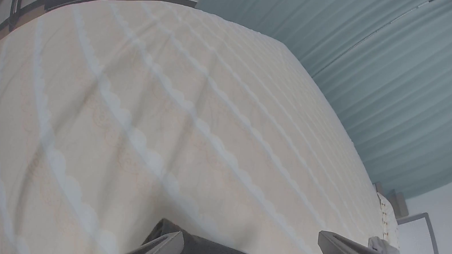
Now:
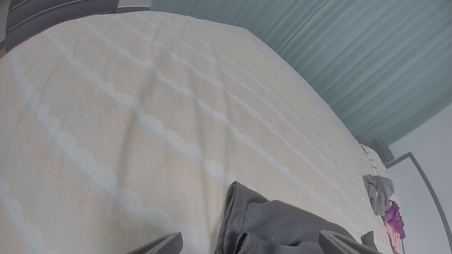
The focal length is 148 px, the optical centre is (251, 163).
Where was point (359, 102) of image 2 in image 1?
[387, 147]
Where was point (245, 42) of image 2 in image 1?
[273, 55]
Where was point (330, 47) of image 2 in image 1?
[369, 81]
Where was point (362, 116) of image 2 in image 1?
[386, 163]
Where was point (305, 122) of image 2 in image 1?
[314, 169]
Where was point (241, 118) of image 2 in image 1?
[197, 164]
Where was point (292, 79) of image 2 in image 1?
[318, 107]
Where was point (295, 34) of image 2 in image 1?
[335, 60]
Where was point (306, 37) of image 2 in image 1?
[345, 65]
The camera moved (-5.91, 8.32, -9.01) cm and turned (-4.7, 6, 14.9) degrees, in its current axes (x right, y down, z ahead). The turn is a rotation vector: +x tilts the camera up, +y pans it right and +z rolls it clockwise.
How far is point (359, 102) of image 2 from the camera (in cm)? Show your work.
In image 1: (387, 147)
Lens distortion: too large to triangulate
Depth by eye ≈ 129.5 cm
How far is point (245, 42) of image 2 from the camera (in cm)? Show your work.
In image 1: (273, 55)
Lens distortion: too large to triangulate
Depth by eye ≈ 60.1 cm
